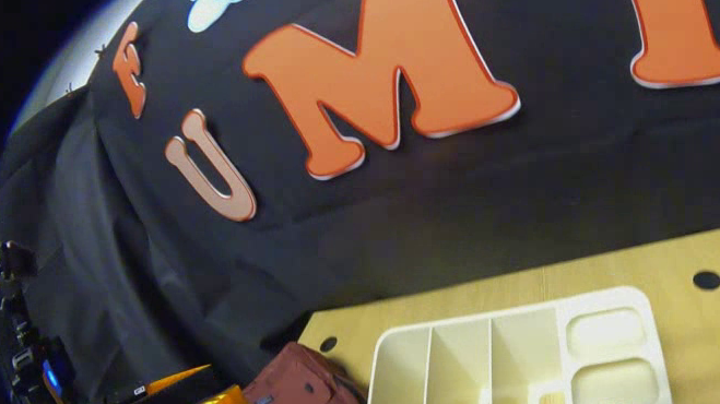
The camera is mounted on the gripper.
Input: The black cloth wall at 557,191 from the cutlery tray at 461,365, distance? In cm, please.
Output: 33.8 cm
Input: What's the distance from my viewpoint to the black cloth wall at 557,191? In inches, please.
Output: 19.0 in
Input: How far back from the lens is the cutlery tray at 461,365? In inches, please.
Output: 16.7 in
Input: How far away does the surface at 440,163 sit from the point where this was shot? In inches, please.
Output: 20.5 in
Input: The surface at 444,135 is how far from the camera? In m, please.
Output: 0.487 m
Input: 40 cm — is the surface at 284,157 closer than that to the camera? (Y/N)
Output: N
